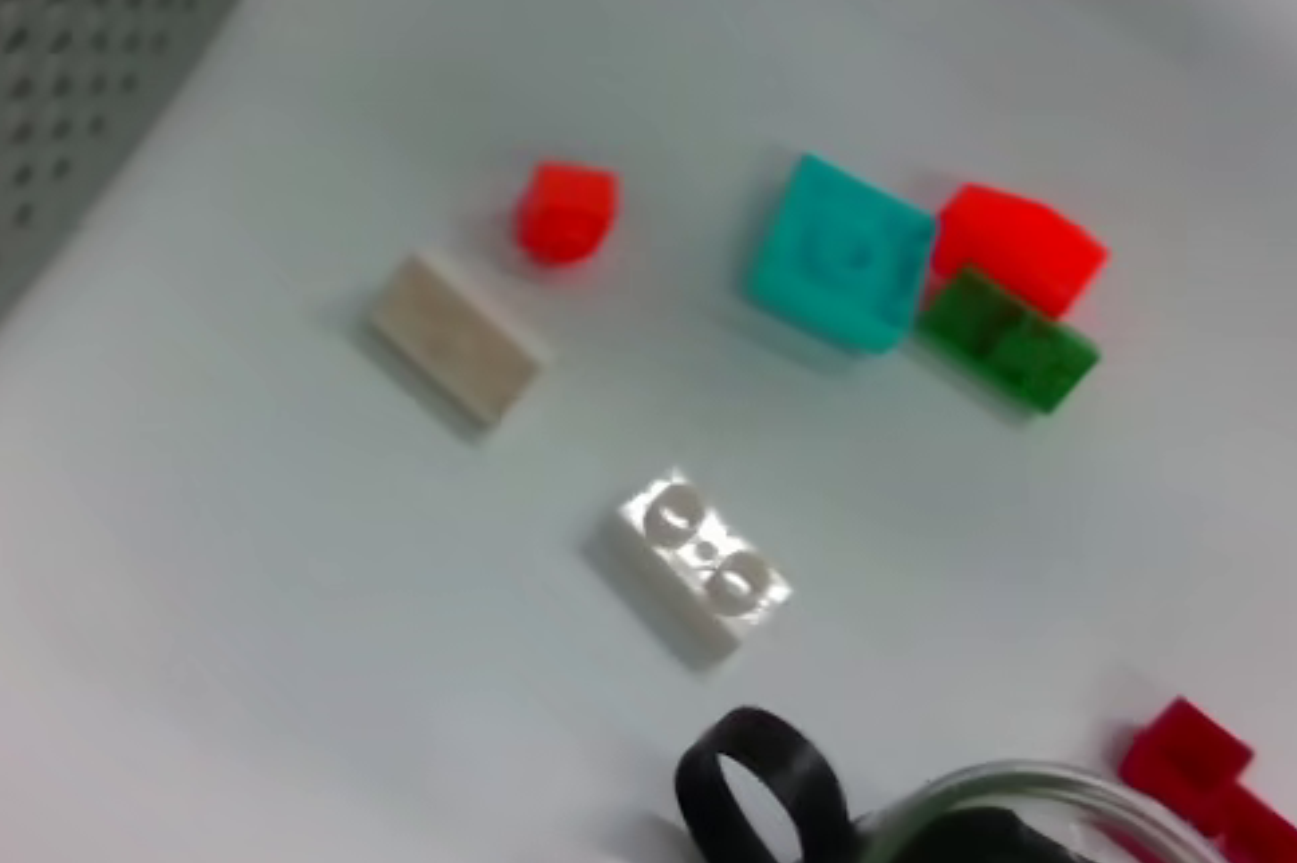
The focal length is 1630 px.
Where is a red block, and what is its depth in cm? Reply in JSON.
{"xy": [1022, 245], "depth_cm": 32.9}
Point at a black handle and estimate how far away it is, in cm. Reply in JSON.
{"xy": [748, 735], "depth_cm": 24.6}
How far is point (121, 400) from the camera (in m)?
0.282
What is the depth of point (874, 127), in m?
0.357
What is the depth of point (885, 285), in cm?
32.2
